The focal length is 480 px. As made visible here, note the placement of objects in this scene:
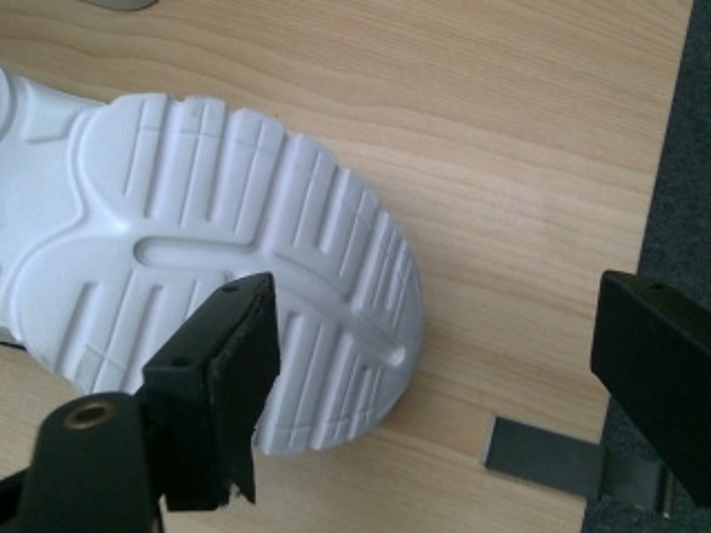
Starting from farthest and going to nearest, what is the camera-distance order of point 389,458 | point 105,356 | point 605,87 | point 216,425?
point 605,87, point 389,458, point 105,356, point 216,425

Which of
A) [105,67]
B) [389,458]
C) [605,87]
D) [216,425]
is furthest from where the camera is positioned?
[105,67]

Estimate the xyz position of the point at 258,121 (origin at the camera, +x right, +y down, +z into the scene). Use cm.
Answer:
(-2.9, -4.5, 15.0)

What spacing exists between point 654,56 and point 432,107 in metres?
0.115

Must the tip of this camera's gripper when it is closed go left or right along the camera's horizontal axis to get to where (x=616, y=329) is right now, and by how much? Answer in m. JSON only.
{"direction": "right", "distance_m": 0.033}

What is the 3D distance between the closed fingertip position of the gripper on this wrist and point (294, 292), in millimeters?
52

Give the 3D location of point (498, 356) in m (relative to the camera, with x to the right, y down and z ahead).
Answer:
(0.059, 0.037, 0.196)

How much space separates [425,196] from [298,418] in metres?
0.116

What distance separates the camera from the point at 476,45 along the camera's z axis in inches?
9.31

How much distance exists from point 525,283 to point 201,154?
0.137 metres

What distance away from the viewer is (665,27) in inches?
9.10

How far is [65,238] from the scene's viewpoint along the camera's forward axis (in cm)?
13.5

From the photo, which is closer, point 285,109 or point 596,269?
point 596,269

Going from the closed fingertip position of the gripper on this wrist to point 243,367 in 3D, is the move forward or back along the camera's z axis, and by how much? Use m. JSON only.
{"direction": "back", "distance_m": 0.031}

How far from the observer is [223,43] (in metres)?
0.249

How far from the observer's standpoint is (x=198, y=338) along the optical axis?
3.00 inches

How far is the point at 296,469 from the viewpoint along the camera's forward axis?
0.625 feet

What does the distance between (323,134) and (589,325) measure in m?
0.147

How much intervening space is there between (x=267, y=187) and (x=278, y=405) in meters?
0.065

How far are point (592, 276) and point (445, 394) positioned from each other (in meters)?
0.081

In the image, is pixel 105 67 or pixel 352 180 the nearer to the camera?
pixel 352 180

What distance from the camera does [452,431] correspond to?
7.46 inches

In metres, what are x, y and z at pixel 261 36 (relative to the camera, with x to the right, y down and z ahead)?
(-0.047, -0.116, 0.248)

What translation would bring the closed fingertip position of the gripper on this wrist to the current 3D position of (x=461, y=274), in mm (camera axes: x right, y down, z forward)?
(28, -3, 95)

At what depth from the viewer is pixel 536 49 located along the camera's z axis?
0.766 ft

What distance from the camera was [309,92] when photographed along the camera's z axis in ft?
0.778

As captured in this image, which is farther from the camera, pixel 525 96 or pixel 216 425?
pixel 525 96
